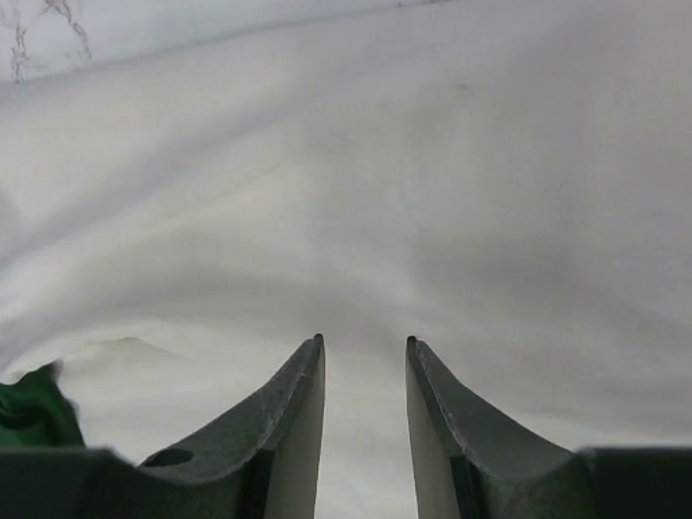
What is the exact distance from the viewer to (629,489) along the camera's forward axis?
31mm

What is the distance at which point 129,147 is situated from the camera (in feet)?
0.756

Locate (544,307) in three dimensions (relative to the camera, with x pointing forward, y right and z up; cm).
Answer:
(17.7, 6.6, -1.6)

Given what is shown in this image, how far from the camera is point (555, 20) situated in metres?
0.162

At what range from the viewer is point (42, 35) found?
24.4 centimetres

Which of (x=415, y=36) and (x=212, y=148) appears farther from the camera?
(x=212, y=148)

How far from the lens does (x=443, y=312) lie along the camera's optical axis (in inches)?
7.54

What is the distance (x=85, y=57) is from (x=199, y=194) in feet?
0.266

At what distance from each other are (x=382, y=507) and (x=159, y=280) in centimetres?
13.5

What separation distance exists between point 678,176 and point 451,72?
3.01 inches

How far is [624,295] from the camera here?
0.166m

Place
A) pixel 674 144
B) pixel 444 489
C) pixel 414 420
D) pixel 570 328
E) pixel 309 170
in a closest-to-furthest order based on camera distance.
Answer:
pixel 444 489 < pixel 414 420 < pixel 674 144 < pixel 570 328 < pixel 309 170

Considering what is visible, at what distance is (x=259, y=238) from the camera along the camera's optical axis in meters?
0.215

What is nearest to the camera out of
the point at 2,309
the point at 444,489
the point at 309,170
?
the point at 444,489

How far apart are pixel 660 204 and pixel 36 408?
28.6 cm

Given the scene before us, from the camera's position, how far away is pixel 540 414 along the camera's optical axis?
0.603ft

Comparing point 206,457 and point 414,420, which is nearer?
point 206,457

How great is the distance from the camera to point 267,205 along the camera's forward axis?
210 millimetres

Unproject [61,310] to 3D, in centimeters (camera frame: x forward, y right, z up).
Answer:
(26.8, -13.9, -2.5)

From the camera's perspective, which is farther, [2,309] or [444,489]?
[2,309]

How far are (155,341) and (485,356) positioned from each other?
0.148m

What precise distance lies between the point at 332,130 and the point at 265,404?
0.122 metres

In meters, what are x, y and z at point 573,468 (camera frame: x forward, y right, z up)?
(0.036, 0.016, -0.014)
